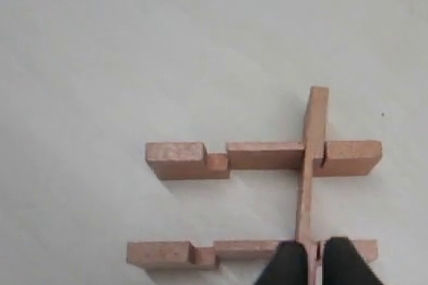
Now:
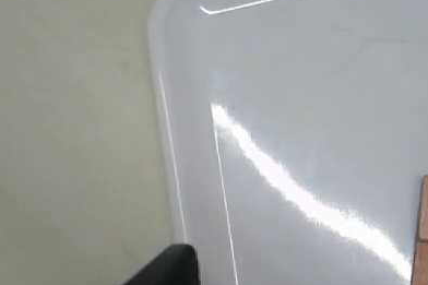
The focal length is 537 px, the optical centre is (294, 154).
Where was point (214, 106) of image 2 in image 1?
out of view
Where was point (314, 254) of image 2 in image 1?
out of view
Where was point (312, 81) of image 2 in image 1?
out of view
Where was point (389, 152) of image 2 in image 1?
out of view
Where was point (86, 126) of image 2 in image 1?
out of view
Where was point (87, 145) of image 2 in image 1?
out of view
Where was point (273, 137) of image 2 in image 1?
out of view
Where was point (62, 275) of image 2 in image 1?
out of view
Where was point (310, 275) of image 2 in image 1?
out of view
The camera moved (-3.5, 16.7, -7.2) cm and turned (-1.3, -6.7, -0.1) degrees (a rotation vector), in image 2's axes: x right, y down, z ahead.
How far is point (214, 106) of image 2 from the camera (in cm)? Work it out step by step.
Same point in image 1: out of view, so can't triangulate
Depth ≈ 22.4 cm
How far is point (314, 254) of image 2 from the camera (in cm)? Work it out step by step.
Same point in image 1: out of view, so can't triangulate
Depth ≈ 20.6 cm
